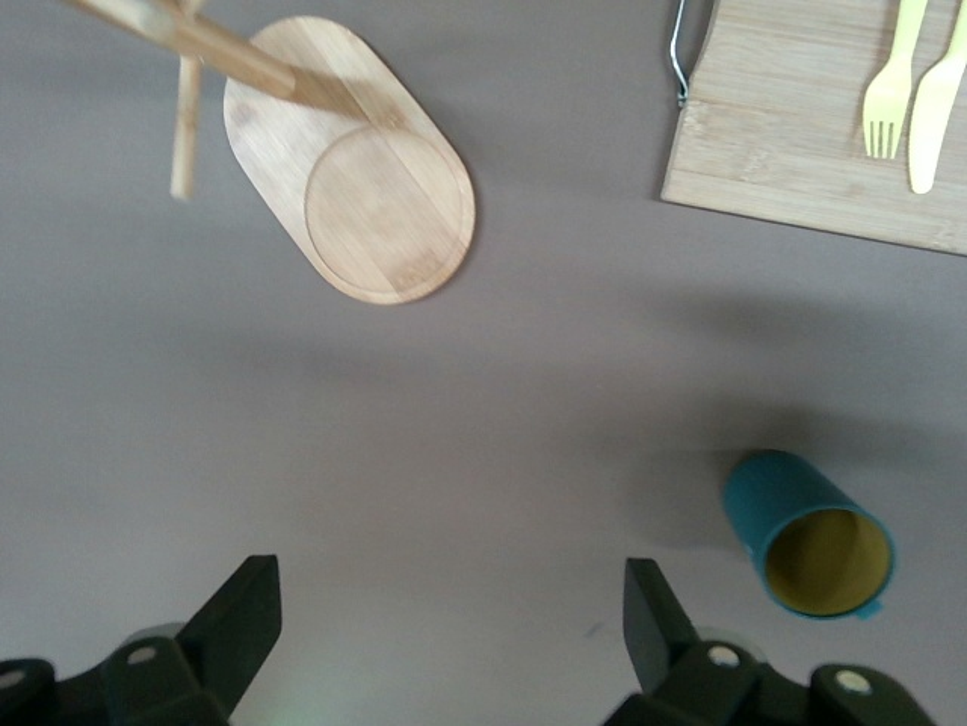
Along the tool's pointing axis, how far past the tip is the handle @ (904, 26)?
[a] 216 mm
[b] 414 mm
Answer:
a
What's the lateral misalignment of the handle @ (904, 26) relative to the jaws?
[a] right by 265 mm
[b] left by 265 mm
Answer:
a
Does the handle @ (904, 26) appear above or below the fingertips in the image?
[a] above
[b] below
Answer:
a
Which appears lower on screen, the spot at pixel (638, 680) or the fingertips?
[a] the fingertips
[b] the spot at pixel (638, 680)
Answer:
b
